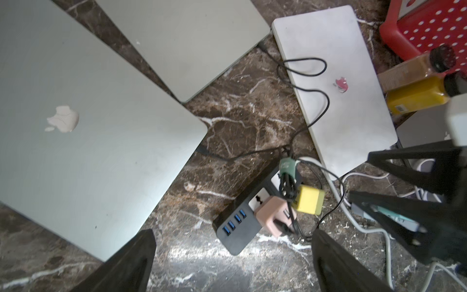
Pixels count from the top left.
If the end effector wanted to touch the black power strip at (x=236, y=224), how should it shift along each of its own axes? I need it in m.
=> right 0.007 / down 0.112 / forward 0.099
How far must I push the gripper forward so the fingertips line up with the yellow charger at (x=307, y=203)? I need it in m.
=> 0.138
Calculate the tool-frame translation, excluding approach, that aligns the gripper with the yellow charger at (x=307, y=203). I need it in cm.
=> right 12.6 / down 11.3
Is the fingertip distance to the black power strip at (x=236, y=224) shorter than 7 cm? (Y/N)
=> N
